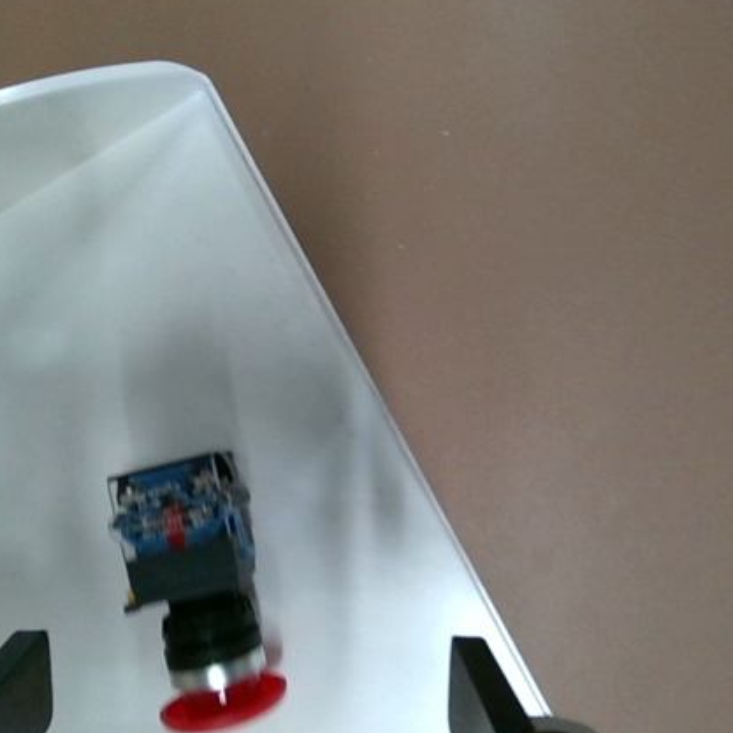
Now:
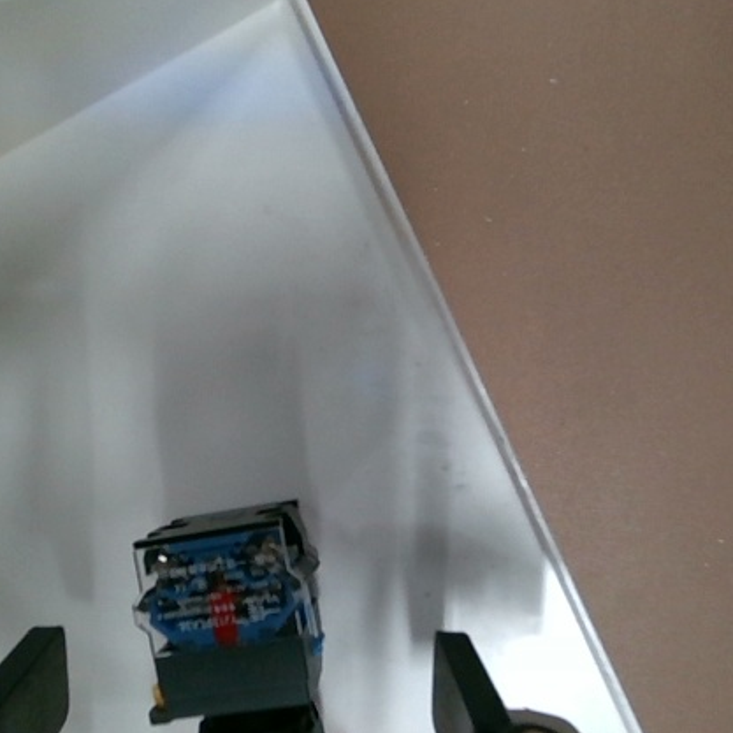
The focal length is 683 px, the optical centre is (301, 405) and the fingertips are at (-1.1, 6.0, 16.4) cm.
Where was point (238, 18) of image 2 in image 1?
[170, 106]
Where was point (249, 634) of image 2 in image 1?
[193, 539]
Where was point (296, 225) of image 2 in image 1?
[220, 251]
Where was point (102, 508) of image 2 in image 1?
[86, 467]
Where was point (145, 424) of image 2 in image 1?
[115, 401]
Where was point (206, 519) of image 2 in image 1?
[161, 462]
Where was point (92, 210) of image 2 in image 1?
[71, 245]
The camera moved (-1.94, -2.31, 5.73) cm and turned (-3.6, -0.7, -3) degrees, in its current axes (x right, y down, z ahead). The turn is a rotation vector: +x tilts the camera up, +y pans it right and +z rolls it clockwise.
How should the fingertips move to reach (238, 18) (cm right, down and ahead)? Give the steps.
In image 1: (170, 106)
Lens distortion: small
Without the rotation = (170, 106) rotated by (3.6, 0.7, 3) degrees = (192, 48)
Parallax in x = 192 - 238 = -46 px
Pixels from centre = 192 - 301 = -109 px
Depth = (focal length * move right - pixels from centre * move ahead) / parallax = (683 * (-1.94) - (-109) * 5.73) / (-46) = (-1325.02 - (-624.57)) / (-46) = -700.45 / (-46) = 15.2 cm
Right of the camera = (x - centre x) * depth / focal length = (238 - 301) * 15.2 / 683 = -1.4 cm
Down from the camera = (y - centre y) * depth / focal length = (18 - 405) * 15.2 / 683 = -8.6 cm
From the fingertips = (right, down, depth) - fingertips = (-1.4, -8.6, 15.2) - (-1.1, 6.0, 16.4) = (-0.3, -14.6, -1.2) cm
Would closing now pinch that exact spot? no
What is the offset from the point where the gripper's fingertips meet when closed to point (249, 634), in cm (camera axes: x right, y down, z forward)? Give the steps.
In image 1: (193, 539)
Lens distortion: small
Without the rotation = (193, 539) rotated by (3.6, 0.7, 3) degrees = (197, 489)
Parallax in y = 489 - 634 = -145 px
Pixels from centre = 489 - 405 = 84 px
Depth = (focal length * move down - pixels from centre * move ahead) / parallax = (683 * (-2.31) - 84 * 5.73) / (-145) = (-1577.73 - 481.32) / (-145) = -2059.05 / (-145) = 14.2 cm
Right of the camera = (x - centre x) * depth / focal length = (249 - 301) * 14.2 / 683 = -1.1 cm
Down from the camera = (y - centre y) * depth / focal length = (634 - 405) * 14.2 / 683 = 4.8 cm
From the fingertips = (right, down, depth) - fingertips = (-1.1, 4.8, 14.2) - (-1.1, 6.0, 16.4) = (0.0, -1.2, -2.2) cm
Would closing now pinch that exact spot? maybe
